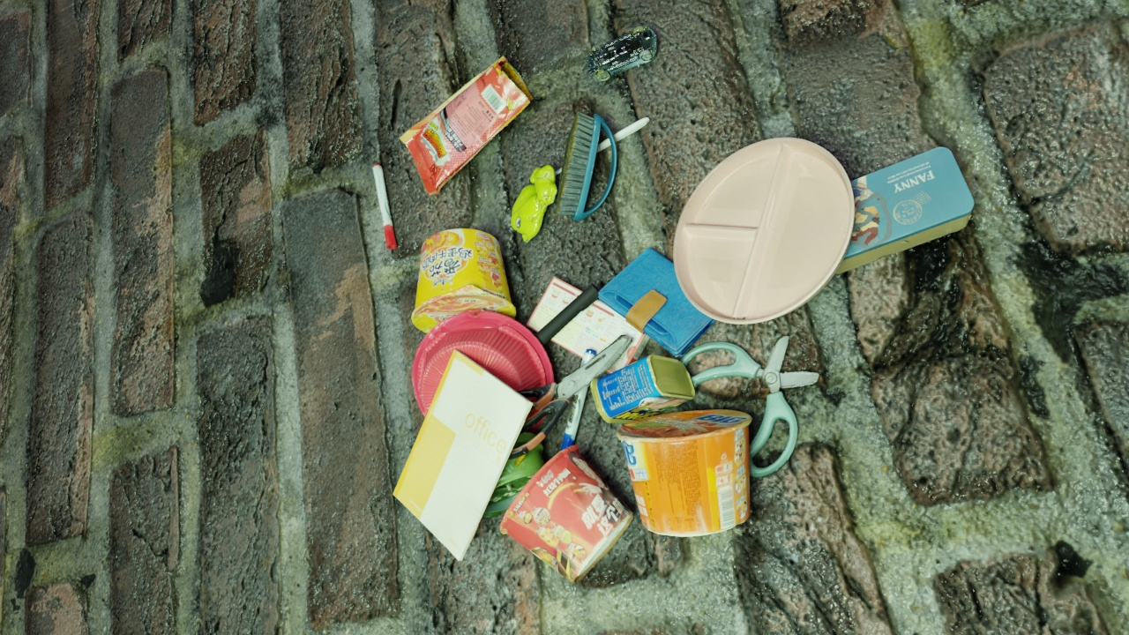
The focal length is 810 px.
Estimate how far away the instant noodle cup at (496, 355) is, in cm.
103.7
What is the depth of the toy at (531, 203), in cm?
111.8
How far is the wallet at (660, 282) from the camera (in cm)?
100.6
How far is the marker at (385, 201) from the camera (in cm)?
124.5
